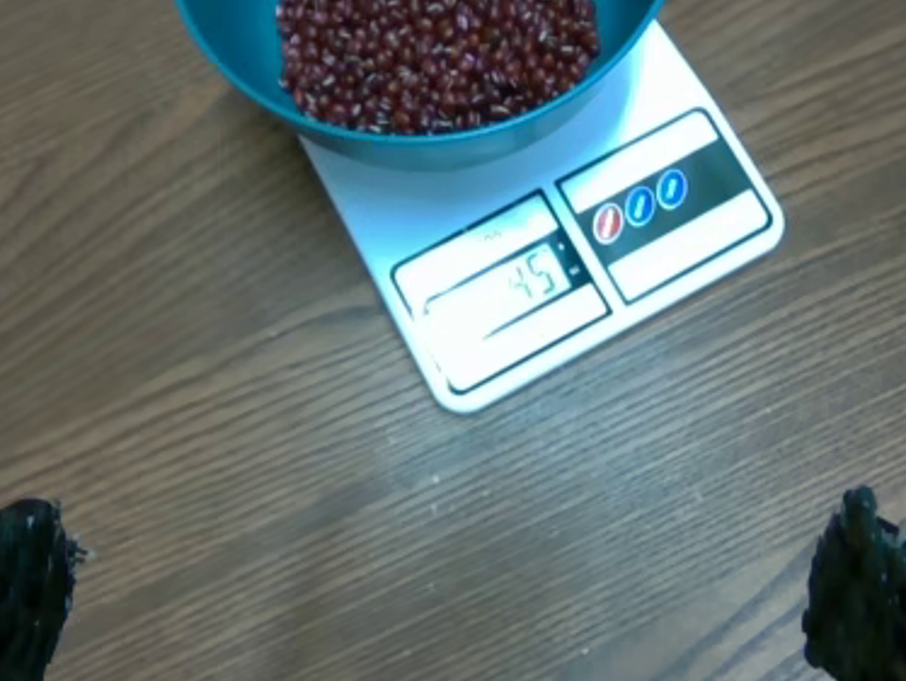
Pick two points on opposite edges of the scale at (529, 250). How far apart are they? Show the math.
Actual span ~ 15.1 cm
Edge pixels: (377, 283), (715, 105)
Span in the image = sqrt((715 - 377)**2 + (283 - 105)**2) = 382 px
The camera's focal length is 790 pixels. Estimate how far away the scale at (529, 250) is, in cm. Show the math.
Distance = focal length * actual span / span in the image = 790 * 15.1 / 382 = 31.2 cm
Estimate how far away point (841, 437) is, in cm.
29.3
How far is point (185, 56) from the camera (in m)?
0.362
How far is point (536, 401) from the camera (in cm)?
30.5
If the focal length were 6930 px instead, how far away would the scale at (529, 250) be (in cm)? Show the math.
Distance = focal length * actual span / span in the image = 6930 * 15.1 / 382 = 273.9 cm
